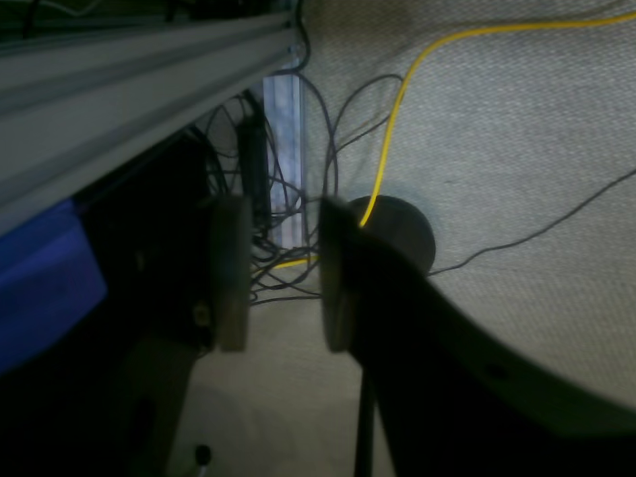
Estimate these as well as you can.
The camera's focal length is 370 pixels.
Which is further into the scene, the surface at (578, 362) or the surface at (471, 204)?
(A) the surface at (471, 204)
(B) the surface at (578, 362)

B

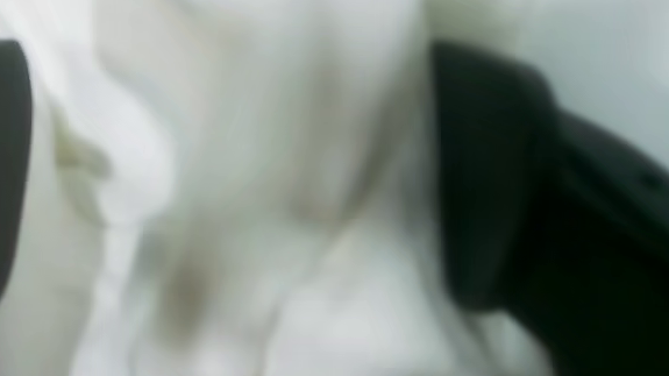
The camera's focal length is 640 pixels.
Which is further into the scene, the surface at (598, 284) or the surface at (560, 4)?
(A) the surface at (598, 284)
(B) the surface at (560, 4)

B

